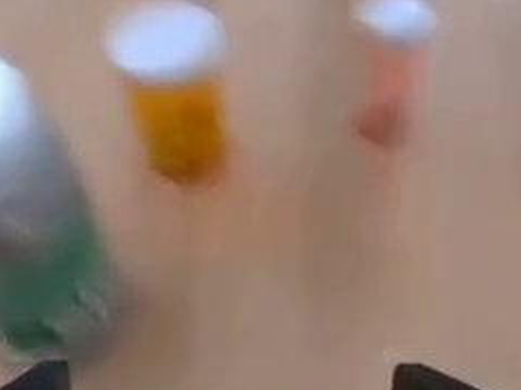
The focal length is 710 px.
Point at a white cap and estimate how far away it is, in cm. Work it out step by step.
Location: (165, 42)
Edge pixels: (108, 39), (224, 39)
Size in pixels = 224 - 108 = 116 px
Actual size ~ 4.6 cm
Distance = focal length * actual size / size in pixels = 710 * 4.6 / 116 = 28.2 cm
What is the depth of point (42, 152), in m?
0.22
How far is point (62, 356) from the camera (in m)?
0.27
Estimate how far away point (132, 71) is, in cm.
27.3
